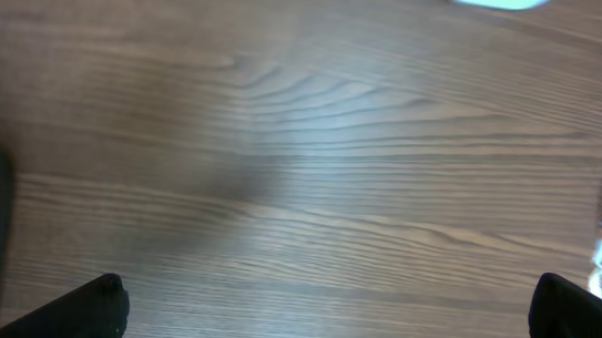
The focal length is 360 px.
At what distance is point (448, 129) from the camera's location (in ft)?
1.127

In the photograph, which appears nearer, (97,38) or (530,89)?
(97,38)

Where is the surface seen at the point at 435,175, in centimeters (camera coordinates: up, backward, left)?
(-0.6, -34.6, -13.0)

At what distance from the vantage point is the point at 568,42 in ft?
1.170

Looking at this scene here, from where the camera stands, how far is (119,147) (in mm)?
295

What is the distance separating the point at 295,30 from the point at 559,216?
13.15 inches

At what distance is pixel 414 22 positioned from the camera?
32.7cm

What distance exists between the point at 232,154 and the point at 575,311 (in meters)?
0.267

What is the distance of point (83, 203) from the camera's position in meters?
0.295

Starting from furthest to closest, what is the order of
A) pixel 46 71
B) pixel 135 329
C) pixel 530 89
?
pixel 530 89
pixel 135 329
pixel 46 71

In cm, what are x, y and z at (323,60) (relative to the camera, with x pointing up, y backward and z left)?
(9.5, -31.6, -2.0)

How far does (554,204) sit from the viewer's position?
1.224 feet

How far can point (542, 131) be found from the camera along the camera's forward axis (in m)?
0.362

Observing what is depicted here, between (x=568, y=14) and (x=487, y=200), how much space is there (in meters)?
0.203

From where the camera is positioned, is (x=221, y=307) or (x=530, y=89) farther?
(x=530, y=89)

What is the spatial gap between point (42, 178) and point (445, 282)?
37.4 centimetres

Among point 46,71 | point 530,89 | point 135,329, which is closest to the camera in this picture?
point 46,71

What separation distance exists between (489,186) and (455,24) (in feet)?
0.529

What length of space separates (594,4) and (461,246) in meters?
0.280

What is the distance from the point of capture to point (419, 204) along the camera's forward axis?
34.6 cm

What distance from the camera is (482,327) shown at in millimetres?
373

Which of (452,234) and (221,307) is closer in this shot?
(221,307)

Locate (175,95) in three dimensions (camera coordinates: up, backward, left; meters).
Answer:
(0.061, -0.299, 0.103)
